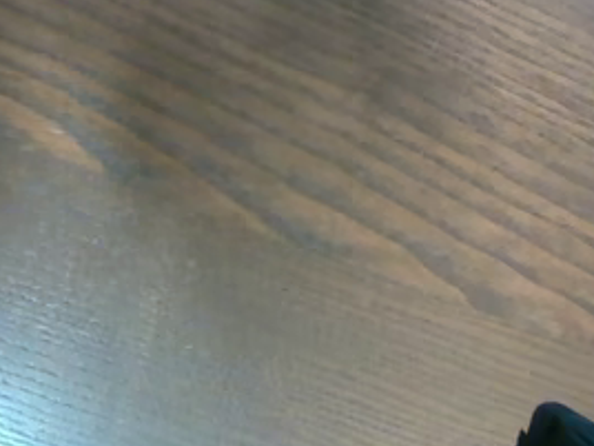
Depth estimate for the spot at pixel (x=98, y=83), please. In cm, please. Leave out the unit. 28.0
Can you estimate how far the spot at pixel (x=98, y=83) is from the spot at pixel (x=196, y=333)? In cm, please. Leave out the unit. 10.7
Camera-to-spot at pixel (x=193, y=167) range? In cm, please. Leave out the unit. 28.8
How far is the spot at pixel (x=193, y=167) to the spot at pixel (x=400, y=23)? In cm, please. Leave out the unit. 11.1
